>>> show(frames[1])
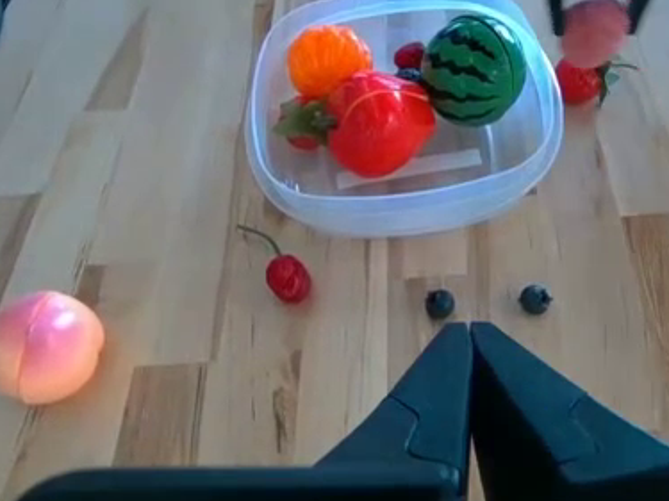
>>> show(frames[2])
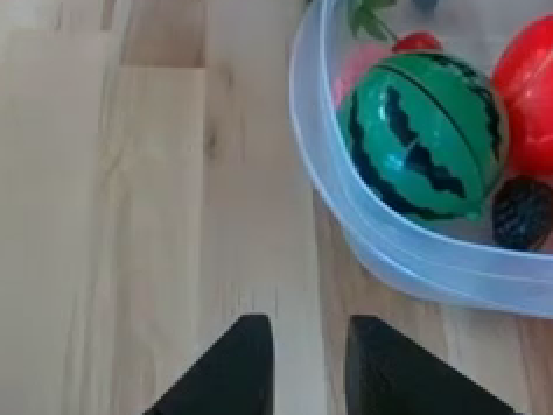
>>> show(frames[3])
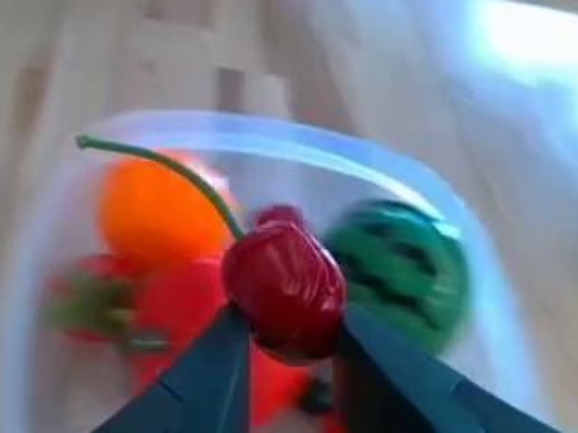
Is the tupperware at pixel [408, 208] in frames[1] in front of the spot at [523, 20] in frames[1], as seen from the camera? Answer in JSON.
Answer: {"answer": true}
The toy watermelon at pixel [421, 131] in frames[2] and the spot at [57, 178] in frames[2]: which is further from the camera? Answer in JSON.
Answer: {"answer": "spot at [57, 178] in frames[2]"}
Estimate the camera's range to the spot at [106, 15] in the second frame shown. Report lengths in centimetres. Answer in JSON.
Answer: {"answer_cm": 34.9}
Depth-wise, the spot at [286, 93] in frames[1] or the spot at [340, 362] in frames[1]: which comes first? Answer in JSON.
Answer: {"answer": "spot at [340, 362] in frames[1]"}
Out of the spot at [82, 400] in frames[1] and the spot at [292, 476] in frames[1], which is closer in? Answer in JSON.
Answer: {"answer": "spot at [292, 476] in frames[1]"}
